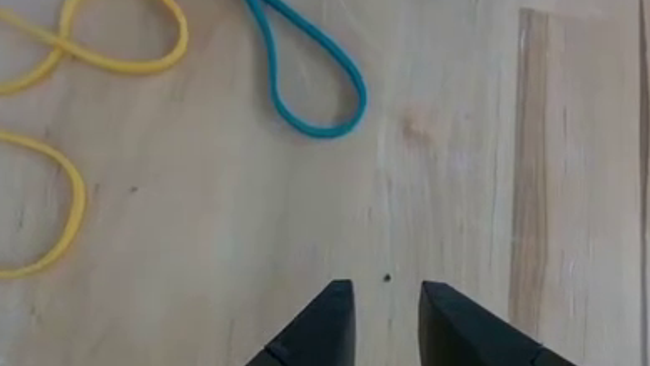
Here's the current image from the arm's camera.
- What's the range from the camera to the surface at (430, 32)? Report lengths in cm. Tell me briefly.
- It's about 17.4 centimeters away.
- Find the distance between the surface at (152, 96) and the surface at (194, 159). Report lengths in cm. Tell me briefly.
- That's roughly 2.2 centimeters.
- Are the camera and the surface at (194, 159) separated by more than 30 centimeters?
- no
